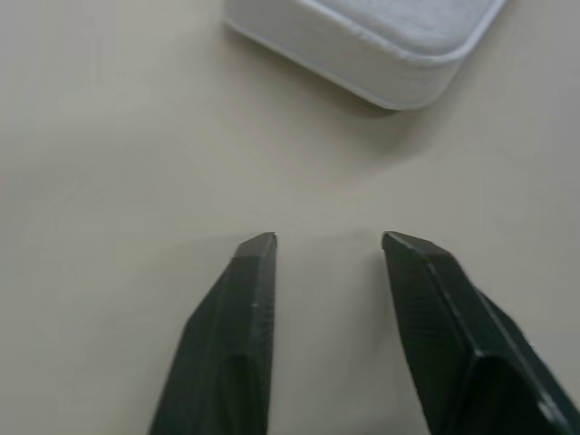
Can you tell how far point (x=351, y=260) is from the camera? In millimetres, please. Estimated at 103 millimetres.
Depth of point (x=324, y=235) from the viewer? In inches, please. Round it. 4 inches, roughly.
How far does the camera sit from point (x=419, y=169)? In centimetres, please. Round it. About 12 centimetres from the camera.
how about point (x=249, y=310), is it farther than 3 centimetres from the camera Yes
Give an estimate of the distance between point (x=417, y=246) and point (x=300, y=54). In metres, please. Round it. Somewhere around 0.07 metres.
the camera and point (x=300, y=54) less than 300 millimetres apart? Yes
